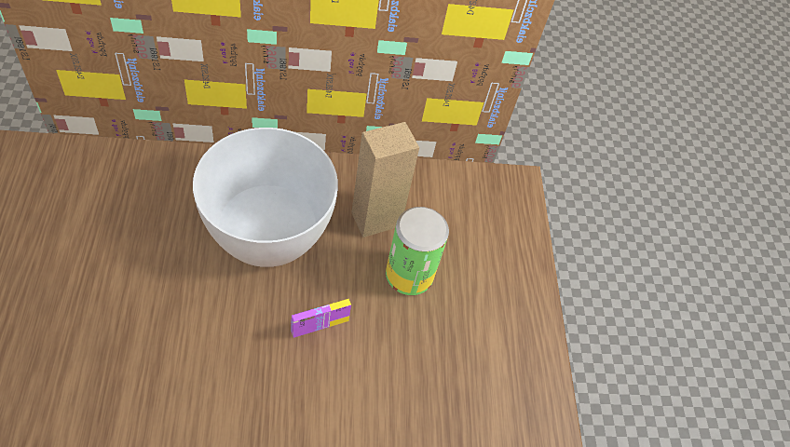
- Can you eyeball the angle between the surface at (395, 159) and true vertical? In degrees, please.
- 0°
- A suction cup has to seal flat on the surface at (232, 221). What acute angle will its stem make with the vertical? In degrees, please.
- 0°
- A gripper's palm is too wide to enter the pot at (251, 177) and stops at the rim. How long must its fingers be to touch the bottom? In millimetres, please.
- 97 millimeters
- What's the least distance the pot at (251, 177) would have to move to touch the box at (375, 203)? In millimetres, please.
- 28 millimeters
